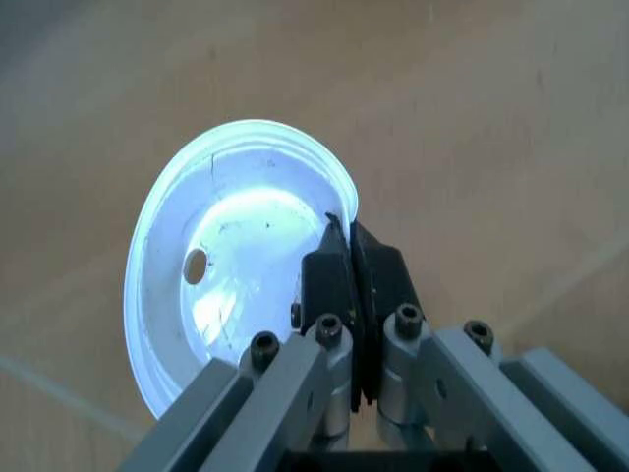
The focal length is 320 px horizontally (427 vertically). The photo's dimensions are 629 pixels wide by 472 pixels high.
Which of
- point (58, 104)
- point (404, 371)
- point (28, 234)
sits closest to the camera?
point (404, 371)

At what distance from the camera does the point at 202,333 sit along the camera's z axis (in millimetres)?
152

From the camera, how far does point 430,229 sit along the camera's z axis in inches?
7.47

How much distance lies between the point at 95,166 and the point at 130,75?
8.7 cm

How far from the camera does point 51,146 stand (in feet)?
0.87

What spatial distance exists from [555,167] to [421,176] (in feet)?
0.27

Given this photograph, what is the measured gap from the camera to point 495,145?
21.1cm

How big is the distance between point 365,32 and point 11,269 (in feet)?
0.99

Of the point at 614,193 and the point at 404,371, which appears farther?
the point at 614,193

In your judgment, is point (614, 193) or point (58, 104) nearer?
point (614, 193)

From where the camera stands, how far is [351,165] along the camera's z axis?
217 millimetres

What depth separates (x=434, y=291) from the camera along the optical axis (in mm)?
173

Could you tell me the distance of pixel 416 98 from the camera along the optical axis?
0.24m

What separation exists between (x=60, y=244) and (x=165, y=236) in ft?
0.43

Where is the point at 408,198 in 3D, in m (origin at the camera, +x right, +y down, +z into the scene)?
(0.060, -0.019, 0.201)

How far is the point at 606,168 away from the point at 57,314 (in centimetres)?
34.7

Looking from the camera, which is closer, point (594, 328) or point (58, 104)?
point (594, 328)

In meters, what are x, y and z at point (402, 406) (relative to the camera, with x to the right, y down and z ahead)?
(0.026, 0.037, 0.094)

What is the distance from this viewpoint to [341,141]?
228 millimetres

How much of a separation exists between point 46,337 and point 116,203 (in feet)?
0.26

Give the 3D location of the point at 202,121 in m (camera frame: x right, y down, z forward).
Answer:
(-0.089, -0.071, 0.255)

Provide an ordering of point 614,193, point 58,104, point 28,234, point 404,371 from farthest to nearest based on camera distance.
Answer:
point 58,104 → point 28,234 → point 614,193 → point 404,371

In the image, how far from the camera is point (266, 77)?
0.27 m
